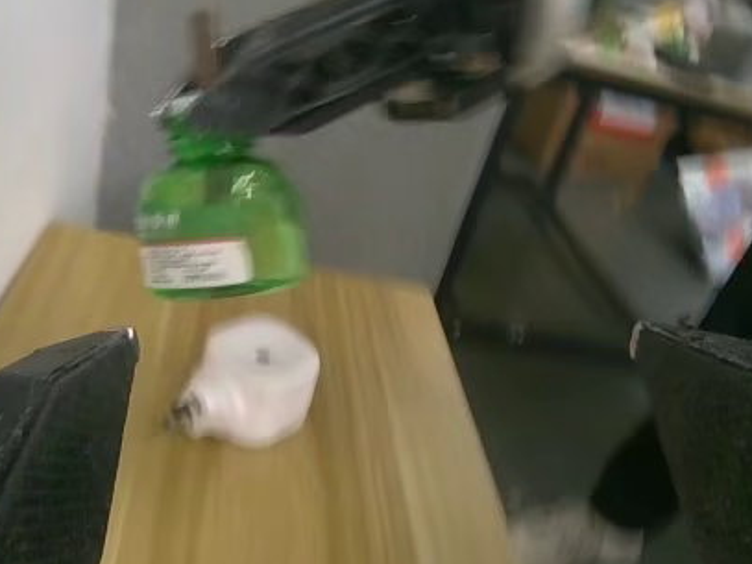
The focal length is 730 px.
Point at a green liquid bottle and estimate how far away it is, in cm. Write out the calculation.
Pixel: (220, 219)
Edge pixels: (212, 134), (227, 296)
Span in pixels = sqrt((227 - 212)**2 + (296 - 134)**2) = 163 px
Real span ~ 4.5 cm
Distance from the camera = focal length * real span / span in pixels = 730 * 4.5 / 163 = 20.2 cm
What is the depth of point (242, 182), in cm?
20.1
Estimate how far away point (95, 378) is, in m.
0.086
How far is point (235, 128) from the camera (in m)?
0.198
